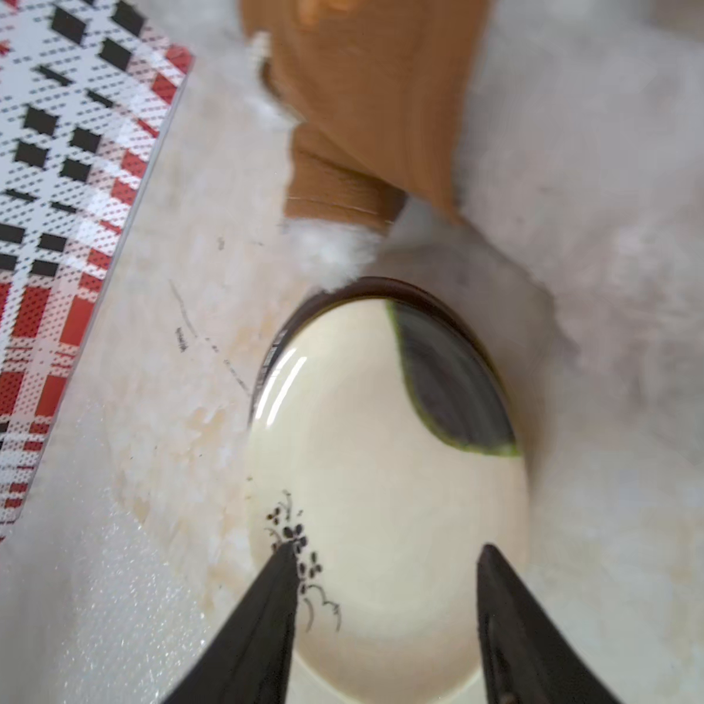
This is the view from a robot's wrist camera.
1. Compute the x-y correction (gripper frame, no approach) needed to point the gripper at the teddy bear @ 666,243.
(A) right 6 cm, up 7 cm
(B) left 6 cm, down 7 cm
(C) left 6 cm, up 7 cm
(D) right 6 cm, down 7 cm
(A) right 6 cm, up 7 cm
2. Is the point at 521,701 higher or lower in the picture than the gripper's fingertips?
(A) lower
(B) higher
(A) lower
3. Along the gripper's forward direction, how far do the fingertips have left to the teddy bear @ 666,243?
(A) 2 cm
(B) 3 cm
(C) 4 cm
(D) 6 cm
(A) 2 cm
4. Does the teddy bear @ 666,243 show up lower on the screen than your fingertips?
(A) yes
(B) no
(B) no
